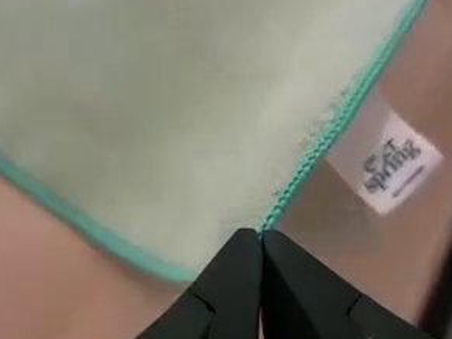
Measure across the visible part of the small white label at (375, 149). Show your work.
True size: about 4.8 cm
Endpoints: (353, 125), (414, 190)
Apparent size = sqrt((414 - 353)^2 + (190 - 125)^2) = 89 px
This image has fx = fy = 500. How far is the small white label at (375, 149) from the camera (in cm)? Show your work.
Depth = focal length * true size / apparent size = 500 * 4.8 / 89 = 27.0 cm
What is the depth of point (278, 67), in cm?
24.6
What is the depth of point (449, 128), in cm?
28.1
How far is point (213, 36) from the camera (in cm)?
23.6
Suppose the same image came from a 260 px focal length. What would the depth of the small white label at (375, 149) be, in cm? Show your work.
Depth = focal length * true size / apparent size = 260 * 4.8 / 89 = 14.0 cm
